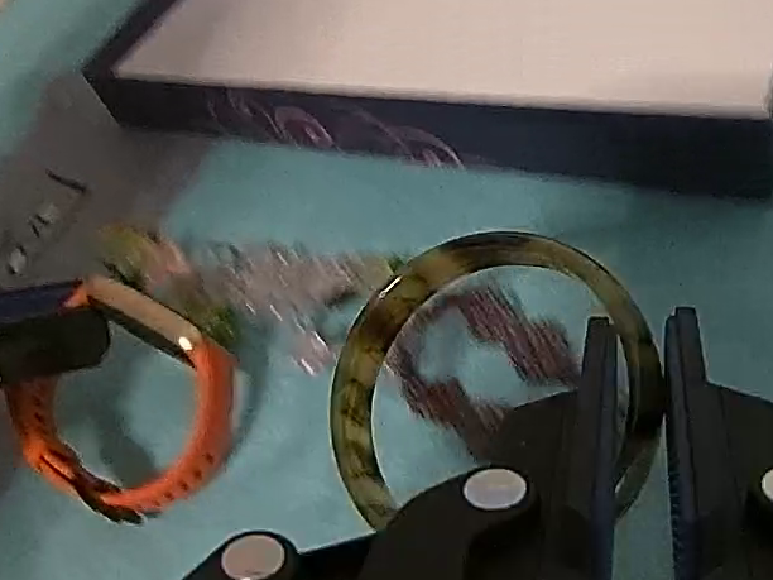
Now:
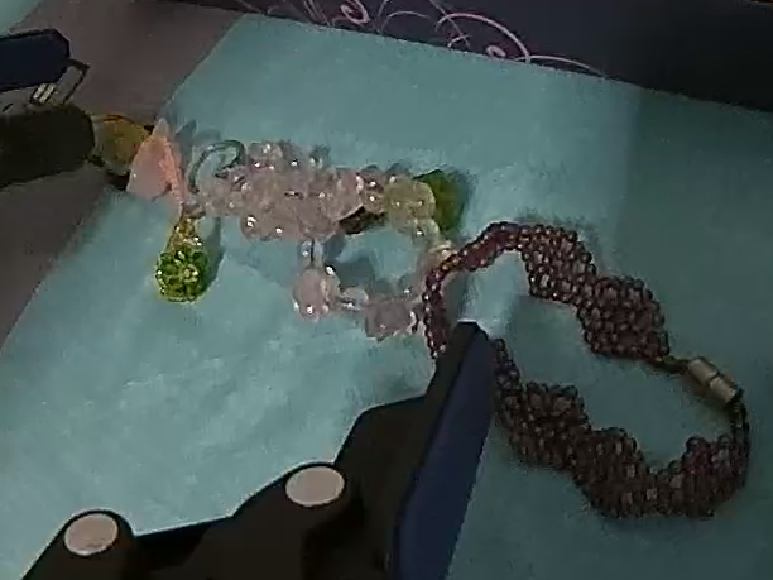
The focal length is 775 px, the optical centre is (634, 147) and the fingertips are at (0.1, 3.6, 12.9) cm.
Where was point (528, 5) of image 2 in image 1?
[454, 124]
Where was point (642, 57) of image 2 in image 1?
[547, 156]
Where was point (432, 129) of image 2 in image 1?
[388, 222]
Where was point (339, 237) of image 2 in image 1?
[322, 310]
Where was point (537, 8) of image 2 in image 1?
[461, 126]
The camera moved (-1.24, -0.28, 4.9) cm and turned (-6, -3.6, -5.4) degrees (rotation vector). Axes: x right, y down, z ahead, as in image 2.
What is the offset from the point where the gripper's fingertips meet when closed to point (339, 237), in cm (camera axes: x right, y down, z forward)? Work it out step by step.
In image 1: (322, 310)
Lens distortion: too large to triangulate
Depth by eye: about 16.3 cm
Right of the camera: about -6.6 cm
Down from the camera: about 2.0 cm
Offset = (right, down, depth) - fingertips = (-6.6, 2.0, 16.3) - (0.1, 3.6, 12.9) = (-6.7, -1.6, 3.4) cm
Is that point where the fingertips would close? no
